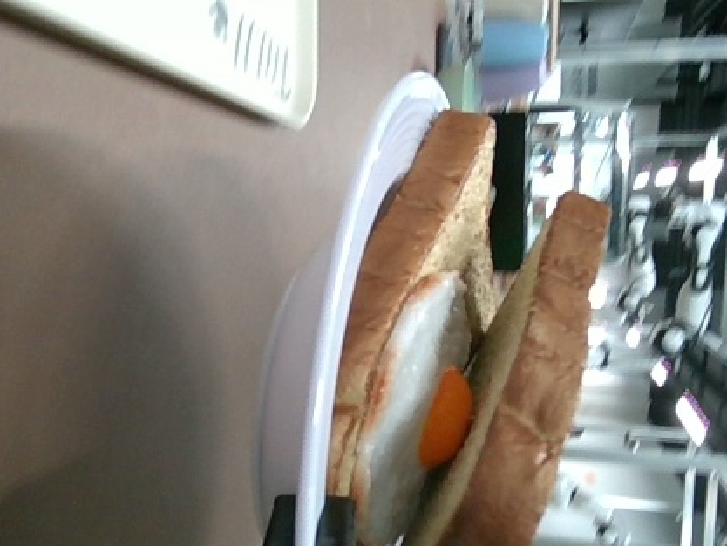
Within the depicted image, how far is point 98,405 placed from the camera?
229 millimetres

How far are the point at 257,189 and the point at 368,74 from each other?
289mm

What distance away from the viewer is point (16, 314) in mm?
192

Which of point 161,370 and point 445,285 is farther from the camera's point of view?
point 161,370

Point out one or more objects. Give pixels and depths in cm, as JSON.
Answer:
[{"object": "plate", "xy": [293, 349], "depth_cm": 16.9}, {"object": "fried egg", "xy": [415, 409], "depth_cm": 20.0}]

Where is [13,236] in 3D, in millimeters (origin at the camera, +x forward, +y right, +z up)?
(190, -99, 10)

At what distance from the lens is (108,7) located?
230mm

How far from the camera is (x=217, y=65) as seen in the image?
31.0 cm

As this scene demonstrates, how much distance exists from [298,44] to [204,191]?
15.2 centimetres

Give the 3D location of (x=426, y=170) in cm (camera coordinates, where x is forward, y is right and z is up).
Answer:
(21.0, 1.9, 3.2)

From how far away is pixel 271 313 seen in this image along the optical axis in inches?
15.34

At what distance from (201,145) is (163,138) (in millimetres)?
33

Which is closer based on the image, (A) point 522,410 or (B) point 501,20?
(A) point 522,410

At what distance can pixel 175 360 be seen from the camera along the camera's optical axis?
0.918 feet

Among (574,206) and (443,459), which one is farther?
(574,206)

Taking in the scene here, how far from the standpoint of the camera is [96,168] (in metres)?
0.228

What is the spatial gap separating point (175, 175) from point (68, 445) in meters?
0.117

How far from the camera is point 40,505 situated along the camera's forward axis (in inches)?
7.92
